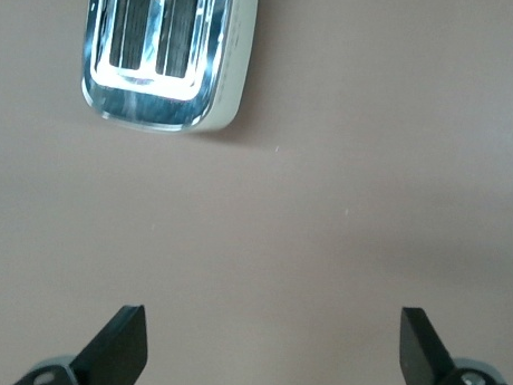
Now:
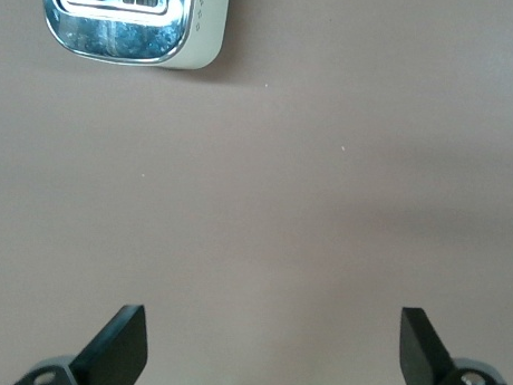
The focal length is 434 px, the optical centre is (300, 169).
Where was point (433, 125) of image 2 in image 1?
[433, 193]
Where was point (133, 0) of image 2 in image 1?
[162, 71]
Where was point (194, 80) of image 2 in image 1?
[210, 141]
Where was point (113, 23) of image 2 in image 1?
[143, 95]
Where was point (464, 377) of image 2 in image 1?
on the gripper
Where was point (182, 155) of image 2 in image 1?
[192, 210]
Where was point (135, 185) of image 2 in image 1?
[144, 237]
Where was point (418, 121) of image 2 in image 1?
[419, 189]
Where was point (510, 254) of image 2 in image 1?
[505, 322]
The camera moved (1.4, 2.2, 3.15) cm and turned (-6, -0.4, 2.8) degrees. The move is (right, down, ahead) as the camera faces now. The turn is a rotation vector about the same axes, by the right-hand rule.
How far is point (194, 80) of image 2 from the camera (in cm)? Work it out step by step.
Same point in image 1: (210, 141)
Lens distortion: small
With the camera's turn undone = (210, 141) rotated by (6, 0.4, -2.8) degrees = (210, 99)
Parallax in y = 99 - 80 = 19 px
Pixels from centre = 99 - 169 = -70 px
Depth = (focal length * move down - pixels from centre * move ahead) / parallax = (434 * 2.2 - (-70) * 3.15) / 19 = (954.8 - (-220.5)) / 19 = 1175.3 / 19 = 61.9 cm
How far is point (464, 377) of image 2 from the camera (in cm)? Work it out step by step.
Same point in image 1: it moves with the camera, so can't triangulate
Depth by eye ≈ 10.5 cm
